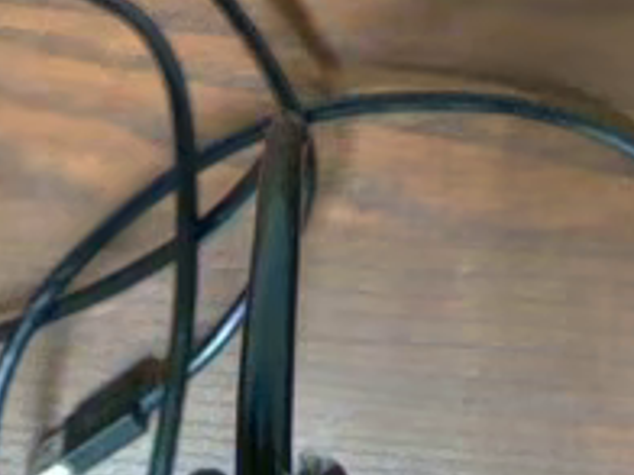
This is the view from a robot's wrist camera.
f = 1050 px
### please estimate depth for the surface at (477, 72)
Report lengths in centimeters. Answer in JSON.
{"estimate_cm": 24.2}

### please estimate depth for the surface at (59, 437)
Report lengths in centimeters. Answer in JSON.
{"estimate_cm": 24.6}

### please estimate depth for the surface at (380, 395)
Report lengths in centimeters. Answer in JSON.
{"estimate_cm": 24.0}

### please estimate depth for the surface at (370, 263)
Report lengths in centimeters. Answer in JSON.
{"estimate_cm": 24.2}

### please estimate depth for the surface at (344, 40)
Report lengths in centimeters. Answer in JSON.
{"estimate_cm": 24.5}

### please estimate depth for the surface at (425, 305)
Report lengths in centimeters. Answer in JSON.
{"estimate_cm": 24.0}

